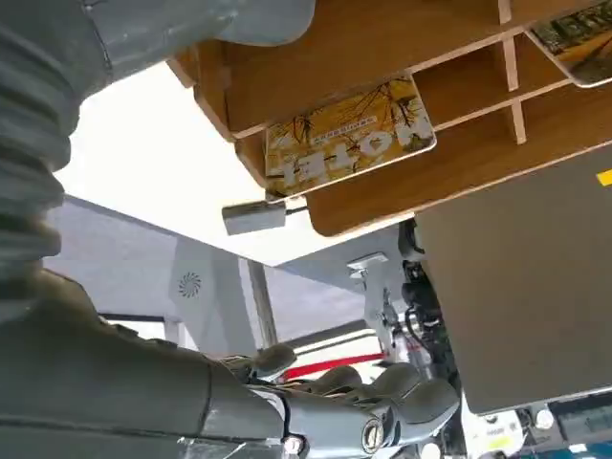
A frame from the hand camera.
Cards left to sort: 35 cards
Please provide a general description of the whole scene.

The view is tilted and shows grey robotic arm and hand parts along the left and bottom of the image. A brown wooden rack at the top holds cards with printed pictures, beside a large grey-brown flat surface on the right. The background shows an indoor room with pale walls and assorted equipment.

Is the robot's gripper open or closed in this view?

The gripper appears to be open, with nothing held between its grey fingers.

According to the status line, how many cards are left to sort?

There are 35 cards left to sort.

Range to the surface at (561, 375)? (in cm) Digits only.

24.8

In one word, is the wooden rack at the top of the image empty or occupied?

Occupied

